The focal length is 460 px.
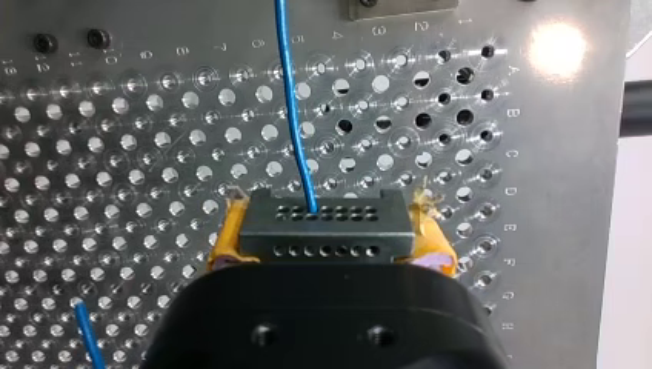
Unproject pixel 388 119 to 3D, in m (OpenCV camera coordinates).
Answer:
(0.033, -0.037, 0.237)

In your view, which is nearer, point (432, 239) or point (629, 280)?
point (432, 239)

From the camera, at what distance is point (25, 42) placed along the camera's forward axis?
0.25m

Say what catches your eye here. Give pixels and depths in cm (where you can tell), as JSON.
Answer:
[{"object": "blue cable", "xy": [294, 116]}, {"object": "dark connector", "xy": [323, 220], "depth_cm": 11.5}]

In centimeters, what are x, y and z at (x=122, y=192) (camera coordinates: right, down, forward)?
(-11.8, 0.2, 27.0)

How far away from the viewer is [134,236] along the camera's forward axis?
0.28 meters

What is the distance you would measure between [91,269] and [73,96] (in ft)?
0.35

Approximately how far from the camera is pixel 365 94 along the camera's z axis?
0.23 metres

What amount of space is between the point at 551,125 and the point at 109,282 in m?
0.27

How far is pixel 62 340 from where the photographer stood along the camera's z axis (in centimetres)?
30.7

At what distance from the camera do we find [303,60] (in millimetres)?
233

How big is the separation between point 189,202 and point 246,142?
0.05 m

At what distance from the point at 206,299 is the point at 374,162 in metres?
0.17

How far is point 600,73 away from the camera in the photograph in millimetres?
217

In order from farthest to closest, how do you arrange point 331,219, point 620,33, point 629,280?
point 629,280 → point 620,33 → point 331,219

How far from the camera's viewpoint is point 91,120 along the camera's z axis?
257mm

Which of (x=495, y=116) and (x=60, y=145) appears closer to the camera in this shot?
(x=495, y=116)

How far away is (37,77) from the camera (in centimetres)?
25.3
